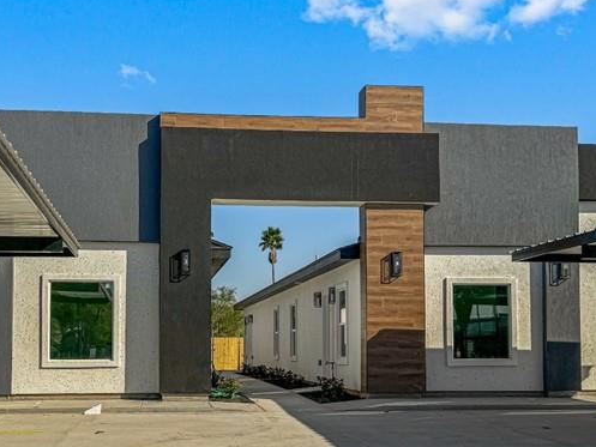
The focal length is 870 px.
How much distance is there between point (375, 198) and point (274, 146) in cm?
258

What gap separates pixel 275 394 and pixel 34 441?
1043cm

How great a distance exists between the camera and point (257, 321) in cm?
3937

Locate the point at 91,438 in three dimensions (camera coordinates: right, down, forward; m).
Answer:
(-3.09, 3.22, 12.69)

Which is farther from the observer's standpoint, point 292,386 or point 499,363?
point 292,386

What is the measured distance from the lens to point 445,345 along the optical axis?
66.7 ft

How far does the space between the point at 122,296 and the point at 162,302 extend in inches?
36.8

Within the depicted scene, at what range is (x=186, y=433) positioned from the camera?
44.1 feet

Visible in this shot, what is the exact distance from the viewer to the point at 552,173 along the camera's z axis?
2150 cm

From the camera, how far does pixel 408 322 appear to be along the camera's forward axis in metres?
20.0

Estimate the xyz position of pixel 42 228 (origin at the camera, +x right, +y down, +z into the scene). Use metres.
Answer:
(-4.34, 0.08, 14.64)

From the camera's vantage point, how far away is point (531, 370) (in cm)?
2061

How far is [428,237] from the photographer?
20607mm

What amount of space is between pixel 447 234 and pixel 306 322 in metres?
8.12

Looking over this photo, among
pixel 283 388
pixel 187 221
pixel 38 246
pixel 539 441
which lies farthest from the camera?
pixel 283 388

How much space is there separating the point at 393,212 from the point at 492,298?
3.19 meters

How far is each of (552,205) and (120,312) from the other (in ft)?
34.7

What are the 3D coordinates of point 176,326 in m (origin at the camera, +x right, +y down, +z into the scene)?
(-2.68, 2.29, 19.07)

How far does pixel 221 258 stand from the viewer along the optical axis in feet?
71.9

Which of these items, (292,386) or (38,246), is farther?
(292,386)

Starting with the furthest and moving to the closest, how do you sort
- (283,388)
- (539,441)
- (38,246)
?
(283,388)
(38,246)
(539,441)

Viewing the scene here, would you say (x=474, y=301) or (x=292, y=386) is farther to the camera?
(x=292, y=386)

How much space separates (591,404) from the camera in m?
18.8
